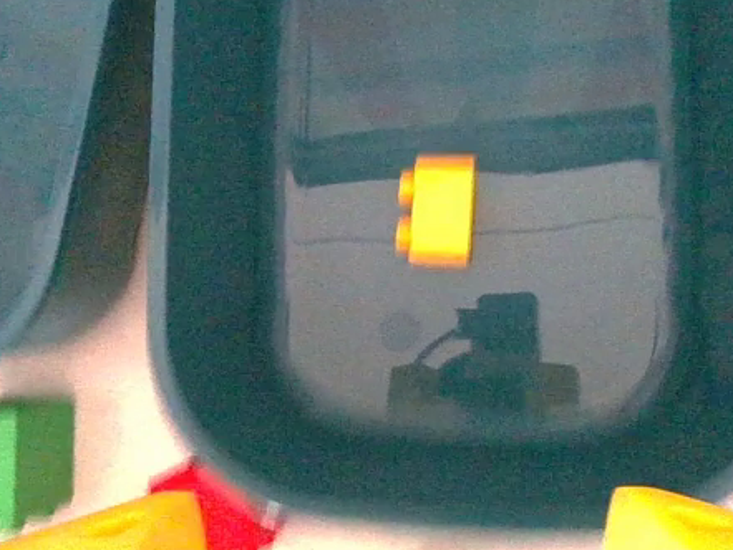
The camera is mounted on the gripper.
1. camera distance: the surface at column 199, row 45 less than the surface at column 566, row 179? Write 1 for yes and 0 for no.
1
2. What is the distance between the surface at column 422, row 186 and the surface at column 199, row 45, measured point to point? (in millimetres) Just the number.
80
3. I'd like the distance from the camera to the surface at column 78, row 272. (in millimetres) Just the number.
207
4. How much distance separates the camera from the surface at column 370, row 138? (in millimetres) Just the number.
233
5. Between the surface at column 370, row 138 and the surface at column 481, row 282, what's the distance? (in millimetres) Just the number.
65
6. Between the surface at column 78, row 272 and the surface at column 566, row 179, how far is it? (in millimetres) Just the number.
161
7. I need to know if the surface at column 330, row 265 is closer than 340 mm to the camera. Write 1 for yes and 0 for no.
1
